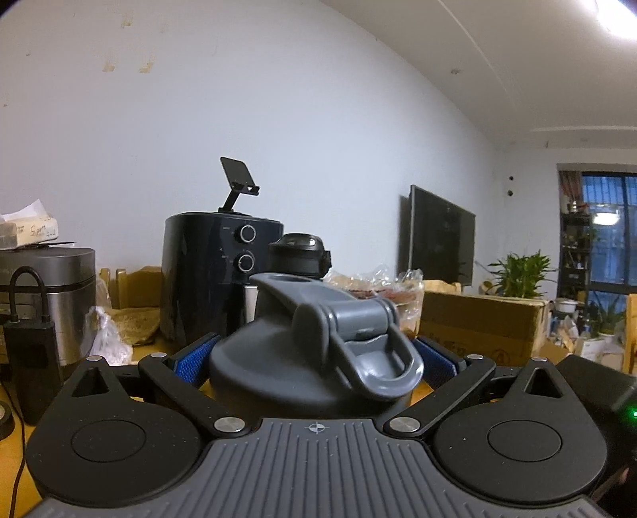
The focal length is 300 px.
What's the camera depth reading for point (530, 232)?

2.51 meters

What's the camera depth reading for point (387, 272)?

0.89 meters

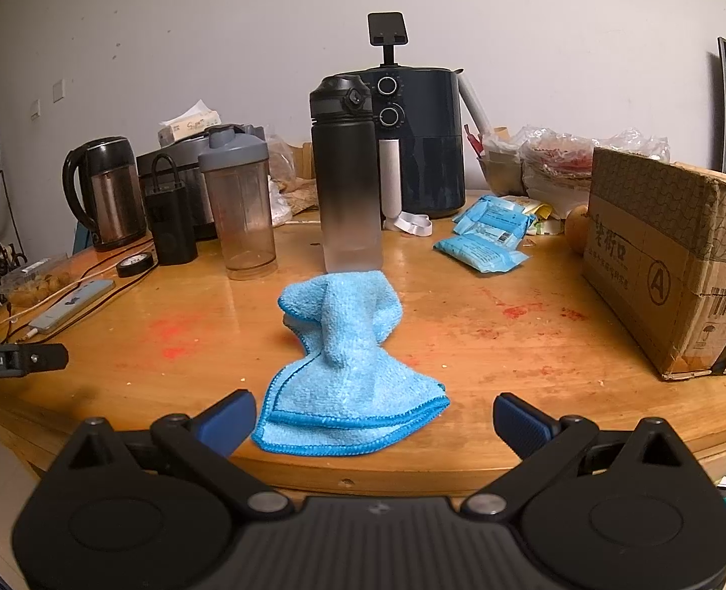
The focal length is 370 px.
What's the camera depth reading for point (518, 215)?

0.51 meters

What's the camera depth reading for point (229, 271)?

0.49 meters

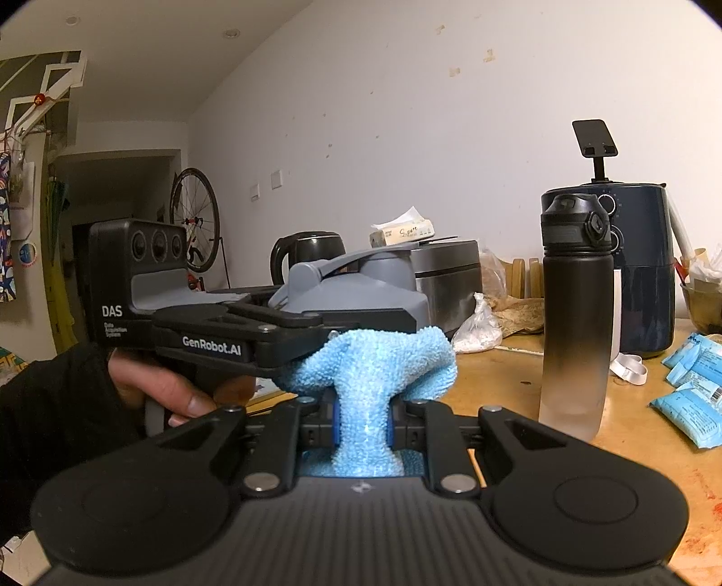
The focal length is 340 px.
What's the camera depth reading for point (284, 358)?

0.12 meters

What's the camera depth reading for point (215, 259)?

2.19 meters

